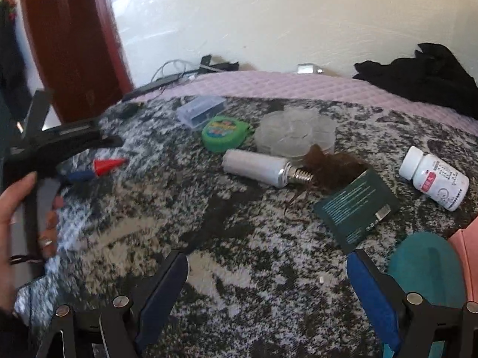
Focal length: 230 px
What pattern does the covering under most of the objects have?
It has a mottled, blotchy pattern of black and pale grey.
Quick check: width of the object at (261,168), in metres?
0.031 metres, roughly.
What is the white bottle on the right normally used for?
A small bottle like this is normally used to store pills or similar small contents.
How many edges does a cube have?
Twelve edges
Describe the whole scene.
Various small items are spread over a surface indoors, in front of a pale wall. A hand holds a dark device at the left, and the gripper's jaws reach in from the bottom edge.
